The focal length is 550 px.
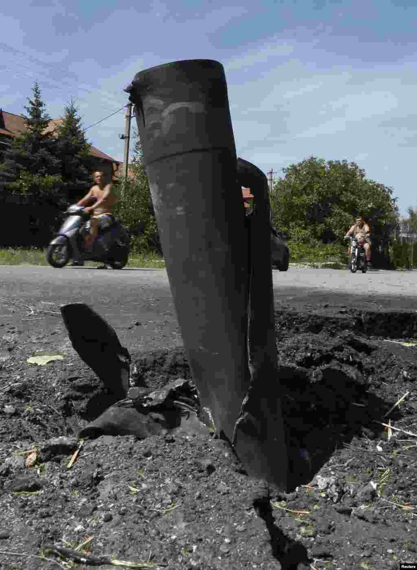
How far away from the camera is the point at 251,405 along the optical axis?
1809 millimetres

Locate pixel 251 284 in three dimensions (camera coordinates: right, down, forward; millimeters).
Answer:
(141, -1, 1789)

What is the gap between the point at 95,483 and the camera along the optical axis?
1703 mm

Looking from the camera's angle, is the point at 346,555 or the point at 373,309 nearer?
the point at 346,555

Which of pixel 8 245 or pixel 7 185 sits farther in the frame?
pixel 8 245

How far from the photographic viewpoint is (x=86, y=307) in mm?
2287

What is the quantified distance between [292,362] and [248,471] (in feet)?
3.43

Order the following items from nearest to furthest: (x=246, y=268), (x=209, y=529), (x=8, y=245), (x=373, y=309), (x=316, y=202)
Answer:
(x=209, y=529) < (x=246, y=268) < (x=373, y=309) < (x=8, y=245) < (x=316, y=202)

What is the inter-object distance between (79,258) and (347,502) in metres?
1.82

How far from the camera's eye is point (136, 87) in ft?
5.55

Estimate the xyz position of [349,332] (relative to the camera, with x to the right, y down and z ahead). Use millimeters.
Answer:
(886, 295, 3455)

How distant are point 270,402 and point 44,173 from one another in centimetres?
480

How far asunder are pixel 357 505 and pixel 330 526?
227 millimetres

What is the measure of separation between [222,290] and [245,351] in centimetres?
22

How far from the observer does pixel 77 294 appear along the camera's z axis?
500cm

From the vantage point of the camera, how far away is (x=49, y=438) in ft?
7.14

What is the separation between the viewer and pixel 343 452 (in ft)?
7.04

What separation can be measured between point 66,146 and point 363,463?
3.64 m

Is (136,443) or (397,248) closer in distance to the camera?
(136,443)

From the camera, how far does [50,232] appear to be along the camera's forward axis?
174 inches

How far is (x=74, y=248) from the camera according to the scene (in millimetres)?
2898

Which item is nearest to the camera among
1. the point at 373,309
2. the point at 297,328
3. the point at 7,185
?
the point at 297,328

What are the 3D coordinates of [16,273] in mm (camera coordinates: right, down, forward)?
(-2758, -166, 7887)
